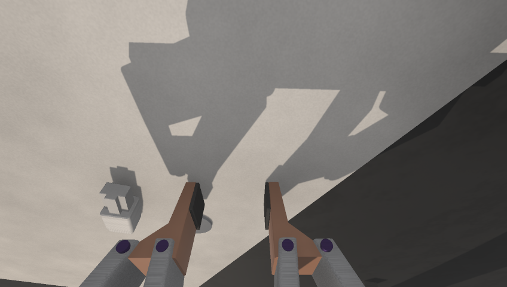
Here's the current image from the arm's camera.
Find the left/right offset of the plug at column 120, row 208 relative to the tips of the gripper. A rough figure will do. left: 0.06 m
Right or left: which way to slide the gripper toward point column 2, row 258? left
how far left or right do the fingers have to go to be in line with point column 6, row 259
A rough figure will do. left: 0.23 m
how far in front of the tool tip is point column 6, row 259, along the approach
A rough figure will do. 0.01 m
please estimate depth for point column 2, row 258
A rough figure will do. 0.19 m
